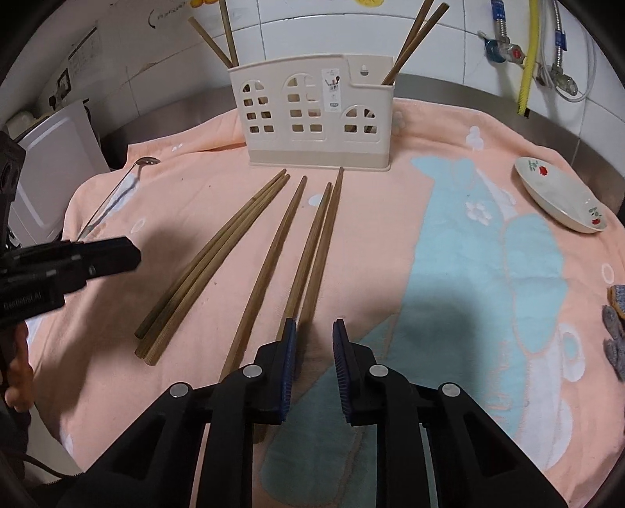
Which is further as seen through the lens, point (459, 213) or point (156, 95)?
point (156, 95)

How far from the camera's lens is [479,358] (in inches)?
4.54

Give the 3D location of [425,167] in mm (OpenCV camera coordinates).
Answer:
(150, -130, 273)

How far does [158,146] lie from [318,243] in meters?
0.455

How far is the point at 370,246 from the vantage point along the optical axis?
7.31 inches

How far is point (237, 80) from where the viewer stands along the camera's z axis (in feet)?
0.698

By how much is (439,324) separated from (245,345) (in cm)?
12.3

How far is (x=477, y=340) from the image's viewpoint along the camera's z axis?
0.404 feet

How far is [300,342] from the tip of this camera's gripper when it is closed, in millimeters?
15

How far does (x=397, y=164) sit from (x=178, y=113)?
0.410 meters

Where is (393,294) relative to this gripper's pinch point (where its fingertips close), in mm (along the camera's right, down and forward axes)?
(54, -18, 26)

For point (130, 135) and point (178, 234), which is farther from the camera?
point (130, 135)

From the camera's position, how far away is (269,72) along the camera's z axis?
0.196 m

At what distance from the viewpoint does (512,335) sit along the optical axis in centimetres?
11.8

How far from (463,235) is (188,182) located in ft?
1.131

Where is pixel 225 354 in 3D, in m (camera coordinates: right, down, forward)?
(-0.053, 0.055, 0.136)

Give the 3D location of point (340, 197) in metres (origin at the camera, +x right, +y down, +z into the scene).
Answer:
(0.029, -0.068, 0.232)

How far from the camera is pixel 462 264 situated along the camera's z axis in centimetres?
16.4

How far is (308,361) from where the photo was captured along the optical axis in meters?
0.131

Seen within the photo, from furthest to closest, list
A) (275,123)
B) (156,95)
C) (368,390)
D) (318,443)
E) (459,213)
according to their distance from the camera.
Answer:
1. (156,95)
2. (275,123)
3. (459,213)
4. (318,443)
5. (368,390)

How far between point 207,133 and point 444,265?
409mm

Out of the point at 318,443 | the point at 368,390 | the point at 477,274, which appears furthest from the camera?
the point at 477,274

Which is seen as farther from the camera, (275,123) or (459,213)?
(275,123)

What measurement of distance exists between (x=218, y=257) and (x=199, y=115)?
342 millimetres

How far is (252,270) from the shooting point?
0.180 metres

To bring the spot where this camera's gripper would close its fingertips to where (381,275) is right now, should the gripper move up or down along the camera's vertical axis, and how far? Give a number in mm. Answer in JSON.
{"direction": "up", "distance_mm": 30}

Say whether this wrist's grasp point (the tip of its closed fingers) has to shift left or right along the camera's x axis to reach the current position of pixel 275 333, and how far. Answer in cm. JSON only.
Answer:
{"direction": "left", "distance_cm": 2.3}
